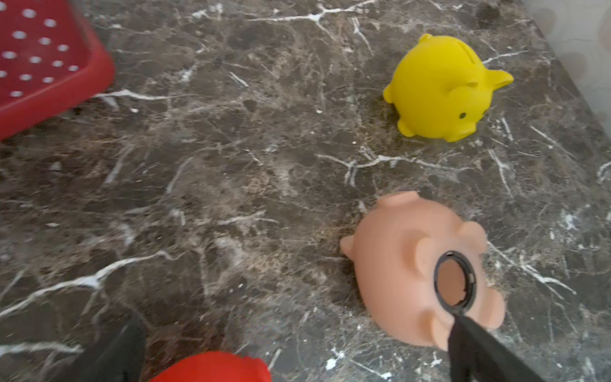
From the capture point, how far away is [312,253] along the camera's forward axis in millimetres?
318

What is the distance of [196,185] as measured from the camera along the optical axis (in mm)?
301

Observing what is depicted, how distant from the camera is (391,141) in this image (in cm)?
39.8

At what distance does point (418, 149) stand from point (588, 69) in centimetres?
49.1

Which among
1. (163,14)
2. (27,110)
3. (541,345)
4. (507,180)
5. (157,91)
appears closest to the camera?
(27,110)

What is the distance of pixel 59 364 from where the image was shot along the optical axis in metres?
0.23

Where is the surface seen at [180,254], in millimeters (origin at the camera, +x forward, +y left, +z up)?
(279, 113, -53)

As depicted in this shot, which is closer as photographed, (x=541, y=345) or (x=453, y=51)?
(x=453, y=51)

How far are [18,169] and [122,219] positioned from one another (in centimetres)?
9.7

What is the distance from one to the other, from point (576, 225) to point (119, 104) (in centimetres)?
60.7

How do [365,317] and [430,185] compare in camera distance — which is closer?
[365,317]

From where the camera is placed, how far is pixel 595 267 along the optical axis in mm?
439

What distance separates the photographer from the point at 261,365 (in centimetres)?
22.8

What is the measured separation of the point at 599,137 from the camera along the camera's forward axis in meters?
0.55

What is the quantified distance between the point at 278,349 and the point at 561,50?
782 mm

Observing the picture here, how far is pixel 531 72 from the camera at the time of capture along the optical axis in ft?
1.80

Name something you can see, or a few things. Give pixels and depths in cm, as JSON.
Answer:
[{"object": "yellow piggy bank", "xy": [439, 91], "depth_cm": 33.3}]

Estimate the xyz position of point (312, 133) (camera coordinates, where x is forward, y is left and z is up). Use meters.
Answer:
(0.363, -0.008, 0.065)
